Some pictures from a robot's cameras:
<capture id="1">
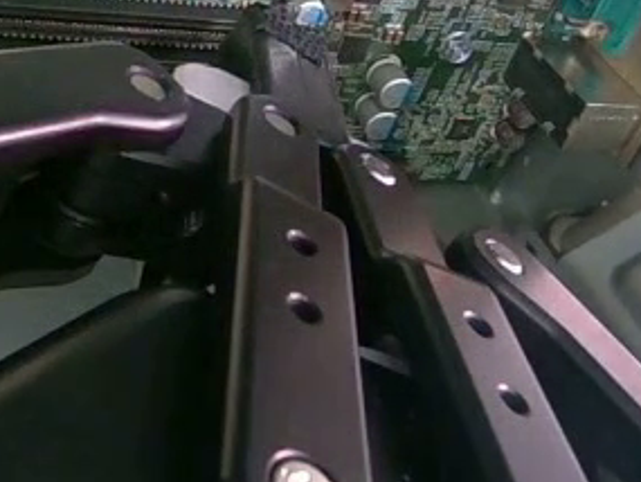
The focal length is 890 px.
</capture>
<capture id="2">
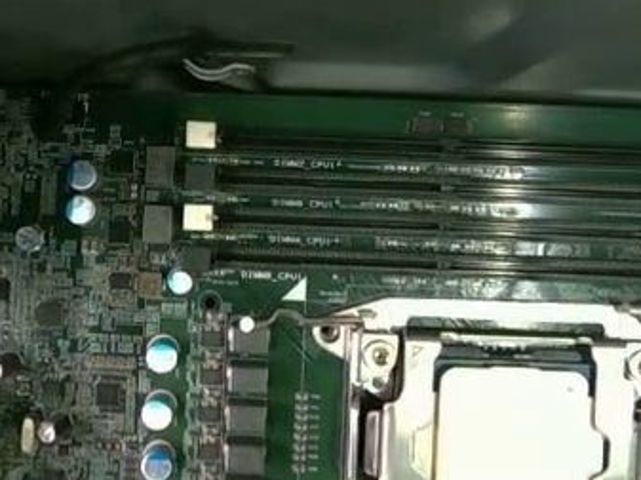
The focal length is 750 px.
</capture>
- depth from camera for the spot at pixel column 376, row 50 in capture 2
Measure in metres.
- 0.166 m or so.
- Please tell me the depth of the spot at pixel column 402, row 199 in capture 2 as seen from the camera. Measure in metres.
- Approximately 0.204 m.
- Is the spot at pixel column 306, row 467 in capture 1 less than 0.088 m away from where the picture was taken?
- Yes
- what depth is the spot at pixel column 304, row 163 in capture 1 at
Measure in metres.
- About 0.117 m from the camera.
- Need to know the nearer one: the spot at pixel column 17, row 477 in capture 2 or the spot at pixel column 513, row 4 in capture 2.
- The spot at pixel column 513, row 4 in capture 2, I think.
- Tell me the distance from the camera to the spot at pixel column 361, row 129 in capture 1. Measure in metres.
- 0.202 m or so.
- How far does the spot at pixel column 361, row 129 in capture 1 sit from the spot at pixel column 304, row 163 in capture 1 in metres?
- 0.087 m or so.
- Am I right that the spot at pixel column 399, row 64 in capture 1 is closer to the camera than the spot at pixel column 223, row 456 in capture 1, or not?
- No
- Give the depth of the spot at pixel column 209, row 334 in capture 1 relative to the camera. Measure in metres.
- Maybe 0.086 m.
